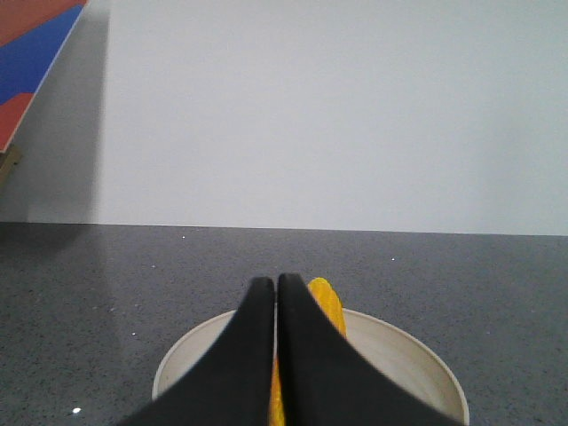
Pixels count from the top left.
- pixel column 276, row 171 depth value: 26.0 in
- camera depth of pixel column 128, row 280: 19.0 in
- excess range of pixel column 43, row 140 relative to pixel column 245, row 346: 22.0 in
- pixel column 507, row 119/pixel column 282, row 271 farther from lens: Pixel column 507, row 119
- true distance pixel column 507, row 119 to pixel column 92, row 256: 24.1 in
- line length pixel column 43, row 140 to pixel column 245, row 346: 25.8 in
- camera-to-pixel column 92, row 256 distance: 21.5 in
